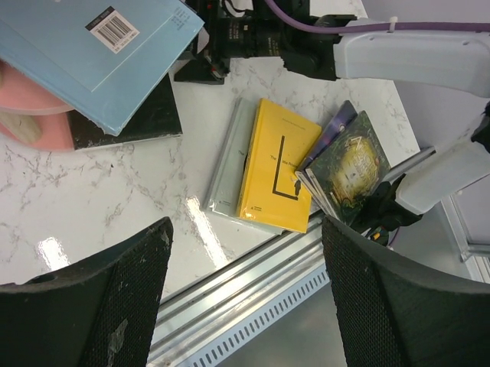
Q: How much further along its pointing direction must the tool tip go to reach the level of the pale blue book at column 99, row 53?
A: About 0.174 m along the axis.
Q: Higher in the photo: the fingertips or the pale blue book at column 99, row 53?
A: In the photo, the pale blue book at column 99, row 53 appears higher than the fingertips.
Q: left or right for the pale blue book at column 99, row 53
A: The answer is left.
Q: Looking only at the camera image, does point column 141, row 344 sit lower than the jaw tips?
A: Yes.
